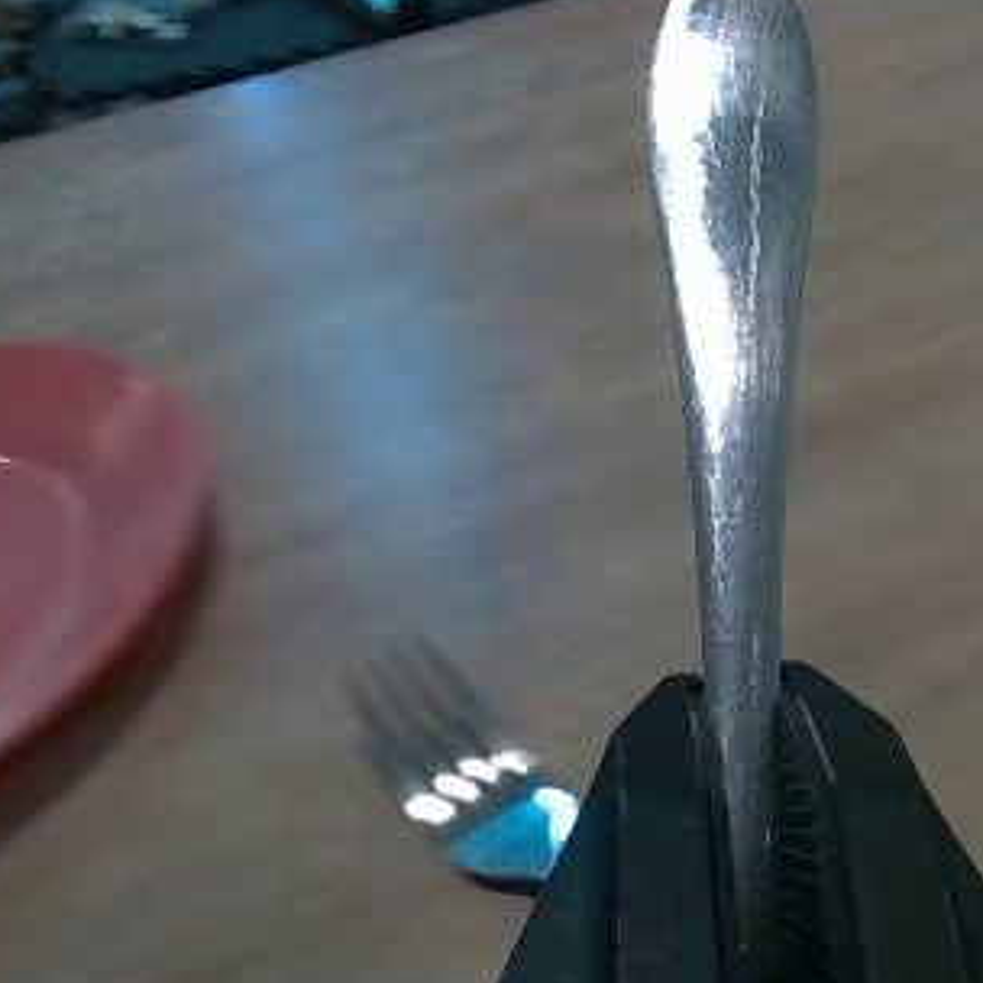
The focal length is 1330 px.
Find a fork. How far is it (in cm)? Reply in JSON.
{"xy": [460, 780], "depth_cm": 22.9}
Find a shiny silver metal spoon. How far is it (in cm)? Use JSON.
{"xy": [732, 72], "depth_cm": 11.7}
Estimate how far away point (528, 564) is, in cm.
27.5
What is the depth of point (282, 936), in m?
0.209
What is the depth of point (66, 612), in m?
0.278
